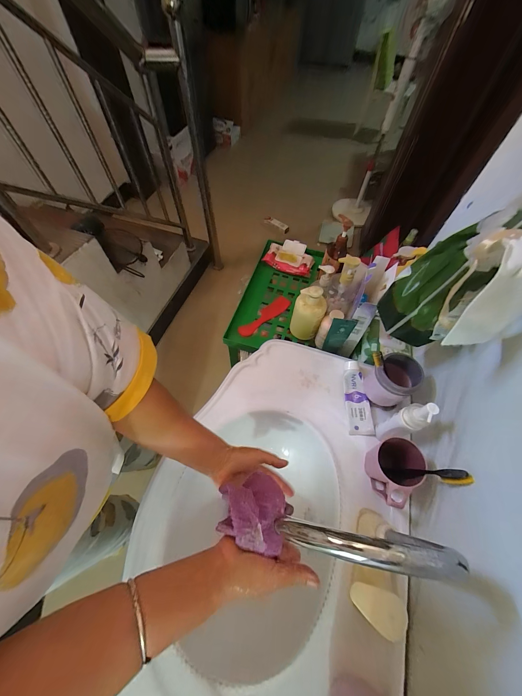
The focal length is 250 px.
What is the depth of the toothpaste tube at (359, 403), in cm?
57.0
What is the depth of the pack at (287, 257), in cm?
94.9
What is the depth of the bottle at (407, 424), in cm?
46.1
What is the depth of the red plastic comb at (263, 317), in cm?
82.5
